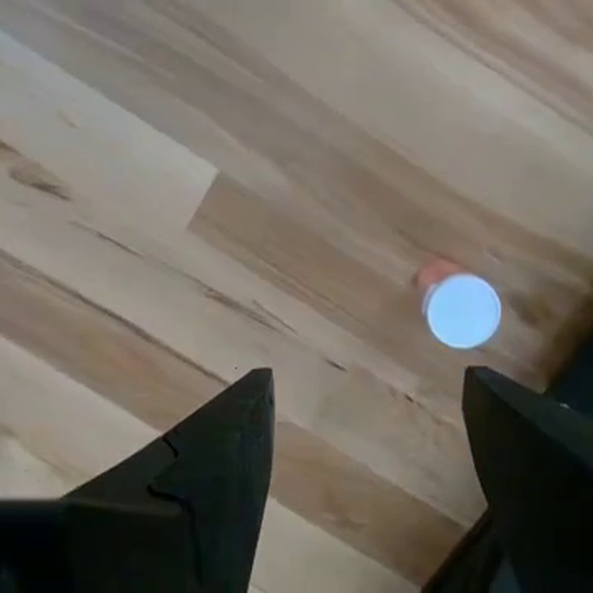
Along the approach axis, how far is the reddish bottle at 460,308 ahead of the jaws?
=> Close to 3.3 inches.
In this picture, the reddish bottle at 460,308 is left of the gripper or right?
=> Confirmed: right.
